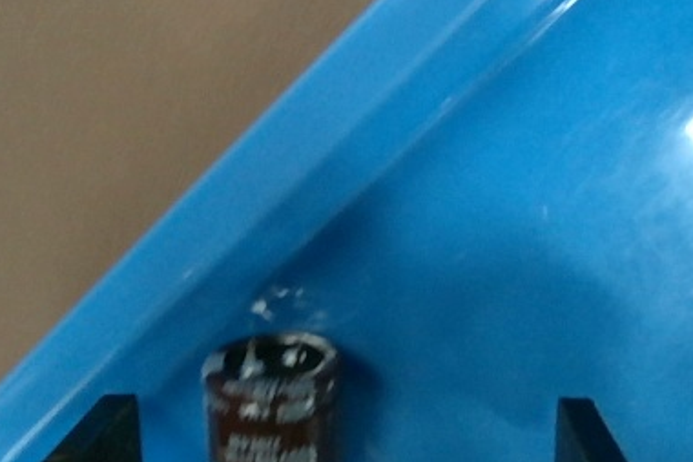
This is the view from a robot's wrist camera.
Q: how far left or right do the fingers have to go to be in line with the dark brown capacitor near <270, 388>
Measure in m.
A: Left 0.014 m.
